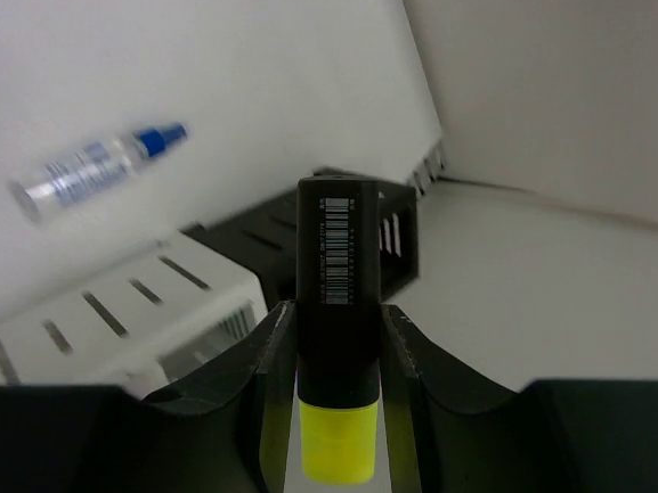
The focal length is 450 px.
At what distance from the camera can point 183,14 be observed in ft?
1.192

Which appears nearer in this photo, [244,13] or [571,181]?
[244,13]

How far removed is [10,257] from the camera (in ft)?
1.080

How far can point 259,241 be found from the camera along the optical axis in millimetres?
376

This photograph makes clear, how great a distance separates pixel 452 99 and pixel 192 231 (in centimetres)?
40.8

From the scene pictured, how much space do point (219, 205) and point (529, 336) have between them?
0.395 m

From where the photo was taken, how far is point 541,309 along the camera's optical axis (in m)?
0.556

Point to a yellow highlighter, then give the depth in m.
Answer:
(338,248), 0.128 m

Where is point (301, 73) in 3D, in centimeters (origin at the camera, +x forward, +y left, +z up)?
(46.0, 2.8, 17.8)

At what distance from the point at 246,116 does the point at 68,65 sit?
0.154 m

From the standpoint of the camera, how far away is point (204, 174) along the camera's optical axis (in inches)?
16.46

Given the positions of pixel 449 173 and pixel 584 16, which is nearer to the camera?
pixel 584 16

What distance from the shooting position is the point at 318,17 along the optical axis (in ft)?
1.492

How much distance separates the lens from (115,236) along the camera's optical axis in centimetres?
37.7

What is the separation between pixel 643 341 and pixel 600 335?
4.2cm

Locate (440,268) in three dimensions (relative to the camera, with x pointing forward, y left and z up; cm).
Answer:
(65.7, -16.4, -3.2)

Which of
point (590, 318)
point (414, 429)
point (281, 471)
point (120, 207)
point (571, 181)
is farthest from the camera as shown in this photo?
point (571, 181)

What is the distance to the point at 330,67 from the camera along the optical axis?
48.3 cm
